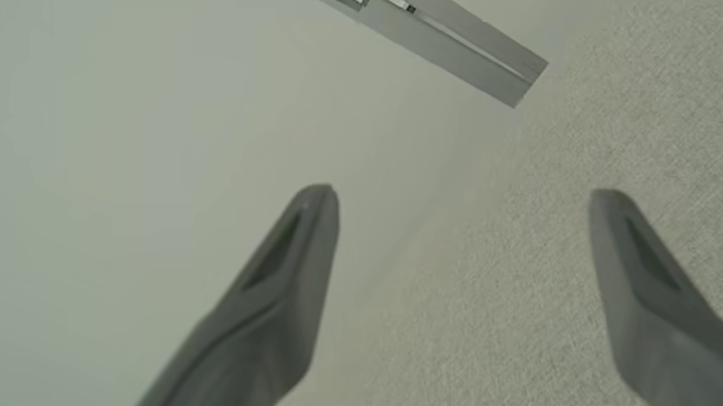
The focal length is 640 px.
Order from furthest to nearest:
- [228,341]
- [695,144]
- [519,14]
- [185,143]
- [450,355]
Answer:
[185,143]
[519,14]
[450,355]
[695,144]
[228,341]

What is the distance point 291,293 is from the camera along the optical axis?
89 millimetres

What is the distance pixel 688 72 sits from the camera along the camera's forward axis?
271 millimetres

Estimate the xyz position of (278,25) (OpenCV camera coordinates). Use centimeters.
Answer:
(-9.5, -20.8, 74.3)

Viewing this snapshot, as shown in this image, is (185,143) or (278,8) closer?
(278,8)

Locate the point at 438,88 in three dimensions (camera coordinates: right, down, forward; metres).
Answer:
(0.096, -0.142, 0.772)

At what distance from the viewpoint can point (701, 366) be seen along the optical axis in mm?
73

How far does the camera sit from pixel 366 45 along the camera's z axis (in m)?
0.748

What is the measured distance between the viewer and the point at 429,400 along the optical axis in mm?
365

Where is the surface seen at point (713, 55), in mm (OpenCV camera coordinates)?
(156, -65, 260)

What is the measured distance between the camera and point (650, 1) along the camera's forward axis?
0.333 meters

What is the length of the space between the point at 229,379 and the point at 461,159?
767 mm

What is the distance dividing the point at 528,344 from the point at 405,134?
1.770ft

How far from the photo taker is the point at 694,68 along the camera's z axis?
268 millimetres

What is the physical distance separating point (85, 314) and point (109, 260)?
4.89 inches

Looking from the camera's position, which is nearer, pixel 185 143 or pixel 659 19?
pixel 659 19

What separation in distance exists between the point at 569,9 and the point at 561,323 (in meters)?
0.522

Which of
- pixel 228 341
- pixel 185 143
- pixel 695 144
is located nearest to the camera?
pixel 228 341

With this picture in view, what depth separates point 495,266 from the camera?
359 mm

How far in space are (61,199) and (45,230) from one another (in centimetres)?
6.5

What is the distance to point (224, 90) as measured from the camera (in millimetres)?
801

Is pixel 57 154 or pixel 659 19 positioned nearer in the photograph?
pixel 659 19

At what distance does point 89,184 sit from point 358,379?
57.1 cm
